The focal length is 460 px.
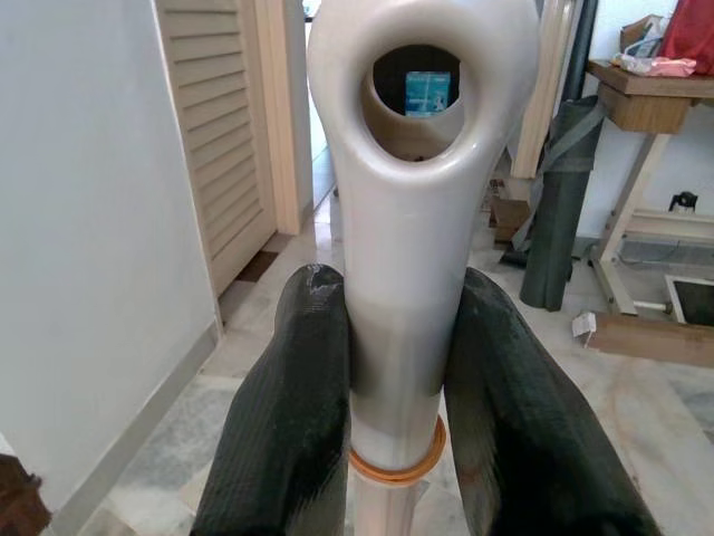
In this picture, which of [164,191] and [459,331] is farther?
[164,191]

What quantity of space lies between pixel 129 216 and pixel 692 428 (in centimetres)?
129.7

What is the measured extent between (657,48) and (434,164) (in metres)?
1.548

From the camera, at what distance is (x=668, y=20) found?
1.250 m

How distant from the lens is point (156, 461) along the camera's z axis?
3.121 feet

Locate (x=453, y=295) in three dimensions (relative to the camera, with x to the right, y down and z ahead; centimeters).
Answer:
(1.5, 0.5, 7.6)

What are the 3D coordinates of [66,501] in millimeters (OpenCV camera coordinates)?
(-513, 411, 798)

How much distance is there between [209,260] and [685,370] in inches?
50.84

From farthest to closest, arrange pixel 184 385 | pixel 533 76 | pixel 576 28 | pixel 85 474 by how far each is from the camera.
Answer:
pixel 576 28, pixel 184 385, pixel 85 474, pixel 533 76

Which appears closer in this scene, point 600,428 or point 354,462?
point 600,428

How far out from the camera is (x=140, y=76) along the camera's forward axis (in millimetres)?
864

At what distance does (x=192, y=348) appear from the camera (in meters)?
1.143

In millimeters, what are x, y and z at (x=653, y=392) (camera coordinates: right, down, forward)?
(731, 315, 1141)

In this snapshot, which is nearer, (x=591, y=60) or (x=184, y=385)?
(x=184, y=385)

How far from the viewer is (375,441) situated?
9.8cm

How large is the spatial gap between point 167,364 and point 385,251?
43.15 inches

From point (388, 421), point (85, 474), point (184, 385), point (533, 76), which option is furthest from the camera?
point (184, 385)

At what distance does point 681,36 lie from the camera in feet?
3.855

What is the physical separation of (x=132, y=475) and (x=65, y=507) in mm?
139

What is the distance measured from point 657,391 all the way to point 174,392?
118.6cm

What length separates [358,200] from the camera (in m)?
0.066

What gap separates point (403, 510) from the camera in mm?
122

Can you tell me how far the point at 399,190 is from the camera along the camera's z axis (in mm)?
63
